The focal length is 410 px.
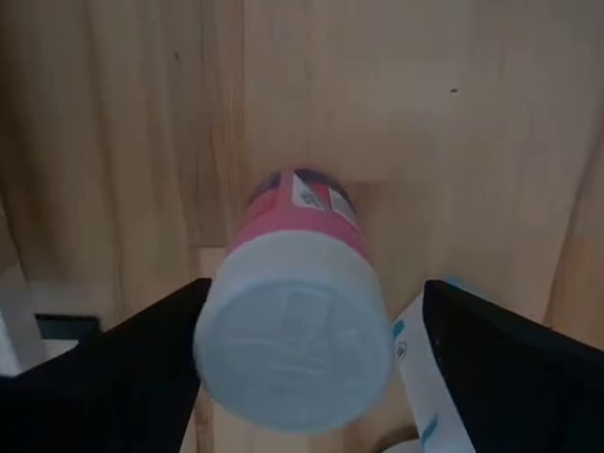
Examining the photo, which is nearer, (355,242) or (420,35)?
(355,242)

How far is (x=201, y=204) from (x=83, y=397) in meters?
0.104

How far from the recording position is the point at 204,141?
5.46 inches

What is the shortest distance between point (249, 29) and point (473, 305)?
0.102m

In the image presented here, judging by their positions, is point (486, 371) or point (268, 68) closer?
point (486, 371)

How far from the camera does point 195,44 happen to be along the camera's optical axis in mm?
128

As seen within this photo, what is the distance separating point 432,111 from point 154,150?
0.311 feet

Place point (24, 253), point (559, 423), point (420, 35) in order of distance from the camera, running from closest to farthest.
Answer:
point (559, 423) < point (420, 35) < point (24, 253)

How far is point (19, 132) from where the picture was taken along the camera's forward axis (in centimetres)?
13.8

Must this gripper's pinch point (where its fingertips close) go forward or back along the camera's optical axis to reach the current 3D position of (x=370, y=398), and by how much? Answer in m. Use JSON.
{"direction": "back", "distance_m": 0.028}

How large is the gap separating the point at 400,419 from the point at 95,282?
144 millimetres

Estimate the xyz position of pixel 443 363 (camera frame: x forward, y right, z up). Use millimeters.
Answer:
(97, 33, -32)

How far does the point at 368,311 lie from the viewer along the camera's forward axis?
7.5cm

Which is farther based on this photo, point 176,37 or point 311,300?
point 176,37

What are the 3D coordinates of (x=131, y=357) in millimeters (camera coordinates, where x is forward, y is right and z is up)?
(62, -27, -21)

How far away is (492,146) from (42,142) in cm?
15.5

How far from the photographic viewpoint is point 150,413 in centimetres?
6.6

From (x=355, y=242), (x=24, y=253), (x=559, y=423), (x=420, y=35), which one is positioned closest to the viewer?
(x=559, y=423)

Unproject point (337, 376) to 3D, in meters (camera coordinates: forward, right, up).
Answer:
(0.079, 0.007, -0.029)

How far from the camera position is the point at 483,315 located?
3.27 inches

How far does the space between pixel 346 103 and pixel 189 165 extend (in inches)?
2.27

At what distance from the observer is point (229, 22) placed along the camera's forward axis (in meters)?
0.125

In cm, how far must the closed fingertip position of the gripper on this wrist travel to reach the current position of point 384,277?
5.3

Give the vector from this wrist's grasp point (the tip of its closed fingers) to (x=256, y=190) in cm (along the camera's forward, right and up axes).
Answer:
(3.1, -2.3, 3.3)

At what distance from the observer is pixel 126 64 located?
0.426 feet

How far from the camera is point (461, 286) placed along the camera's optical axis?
0.157 m

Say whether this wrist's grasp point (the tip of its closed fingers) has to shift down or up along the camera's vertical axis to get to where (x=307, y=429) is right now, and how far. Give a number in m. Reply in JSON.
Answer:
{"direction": "down", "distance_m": 0.022}
